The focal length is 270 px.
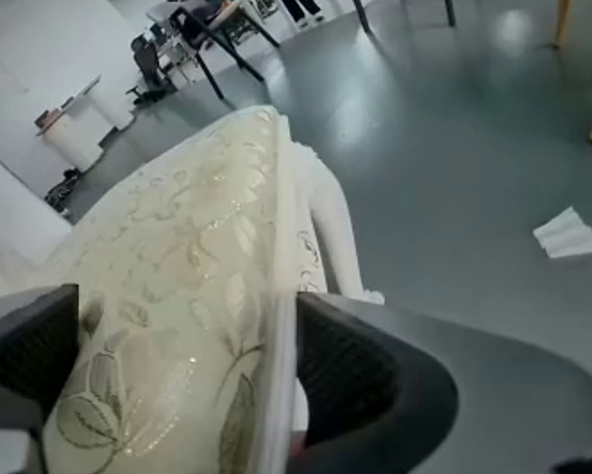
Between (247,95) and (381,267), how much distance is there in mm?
1199

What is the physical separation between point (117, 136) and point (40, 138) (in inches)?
37.97

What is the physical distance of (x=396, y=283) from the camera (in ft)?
1.80

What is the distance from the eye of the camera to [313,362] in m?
0.09

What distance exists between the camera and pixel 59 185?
2231 millimetres

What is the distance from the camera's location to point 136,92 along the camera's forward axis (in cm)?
265.8

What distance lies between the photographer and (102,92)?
2.36 meters

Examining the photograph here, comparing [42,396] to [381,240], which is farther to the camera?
[381,240]

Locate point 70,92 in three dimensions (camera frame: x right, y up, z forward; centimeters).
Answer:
(-261.9, 166.6, 213.1)

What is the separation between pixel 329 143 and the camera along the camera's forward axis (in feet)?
2.75

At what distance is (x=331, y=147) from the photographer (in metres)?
0.83

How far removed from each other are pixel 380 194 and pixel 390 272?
19.7 cm

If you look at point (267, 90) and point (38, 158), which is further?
point (38, 158)

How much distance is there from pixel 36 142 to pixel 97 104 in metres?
0.91

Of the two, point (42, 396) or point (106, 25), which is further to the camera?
point (106, 25)

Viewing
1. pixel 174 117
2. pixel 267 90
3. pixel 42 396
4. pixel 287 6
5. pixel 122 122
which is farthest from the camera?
pixel 122 122

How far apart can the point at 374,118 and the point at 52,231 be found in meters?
1.10

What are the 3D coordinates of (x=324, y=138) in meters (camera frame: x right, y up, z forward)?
(0.104, 0.306, 0.864)

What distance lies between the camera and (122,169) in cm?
172.4

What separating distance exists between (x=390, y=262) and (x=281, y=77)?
1133 mm

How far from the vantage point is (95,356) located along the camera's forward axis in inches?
2.92

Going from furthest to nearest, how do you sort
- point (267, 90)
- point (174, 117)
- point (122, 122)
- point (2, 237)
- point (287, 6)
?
point (122, 122) → point (287, 6) → point (174, 117) → point (267, 90) → point (2, 237)

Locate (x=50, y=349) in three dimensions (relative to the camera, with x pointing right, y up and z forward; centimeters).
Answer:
(-6.3, -3.7, 5.6)
